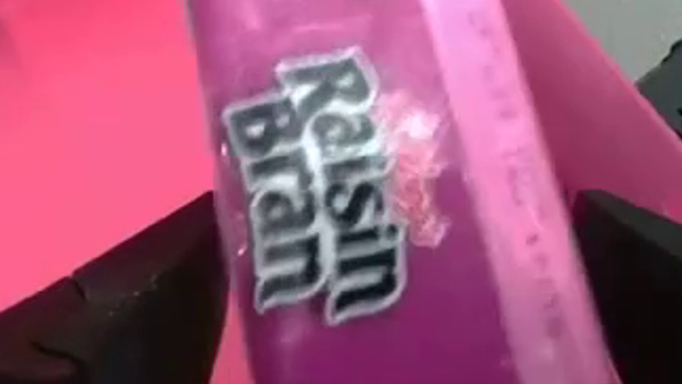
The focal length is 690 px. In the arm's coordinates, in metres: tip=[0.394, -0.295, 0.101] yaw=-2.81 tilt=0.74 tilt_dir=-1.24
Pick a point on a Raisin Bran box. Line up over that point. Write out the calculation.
Raisin Bran box: pixel (383, 214)
Going straight down, the gripper lands at: (401, 219)
Offset right in the image ≈ -0.004 m
Offset up in the image ≈ -0.007 m
Image right, in the arm's axes = (cos(yaw), sin(yaw)) = (cos(-2.81), sin(-2.81)) = (-0.946, -0.326)
Image up, in the arm's axes = (-sin(yaw), cos(yaw)) = (0.326, -0.946)
Move = offset right · image right + offset up · image up = -0.004 · (-0.946, -0.326) + (-0.007) · (0.326, -0.946) = (0.002, 0.008) m
Goal = tip + move = (0.394, -0.295) + (0.002, 0.008) = (0.396, -0.287) m
Length of the move = √(0.002² + 0.008²) = 0.008 m
Lined up already (within 0.02 m)? 0.008 < 0.02, so yes
